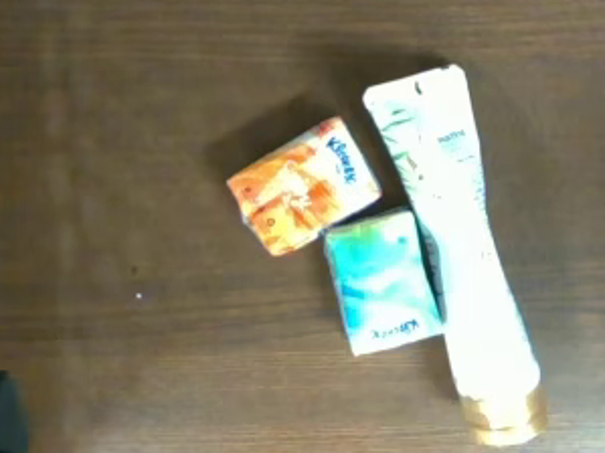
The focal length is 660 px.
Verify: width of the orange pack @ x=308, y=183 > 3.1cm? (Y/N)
Y
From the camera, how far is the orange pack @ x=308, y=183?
37.3cm
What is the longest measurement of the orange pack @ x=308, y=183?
7.6cm
